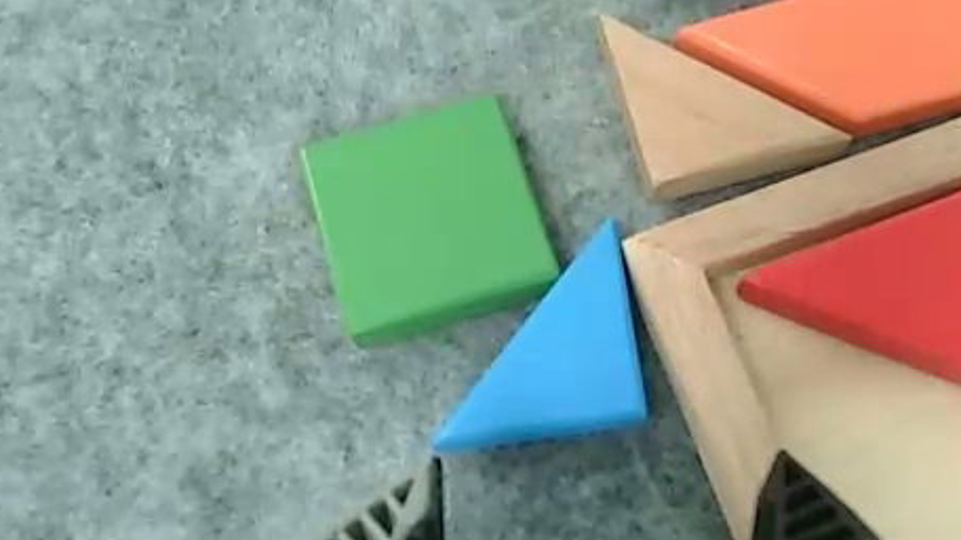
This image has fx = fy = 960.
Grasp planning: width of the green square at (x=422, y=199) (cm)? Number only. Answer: 3.1
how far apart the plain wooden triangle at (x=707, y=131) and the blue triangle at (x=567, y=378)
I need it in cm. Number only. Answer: 4.7
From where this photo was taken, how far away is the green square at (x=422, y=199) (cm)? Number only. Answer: 14.1
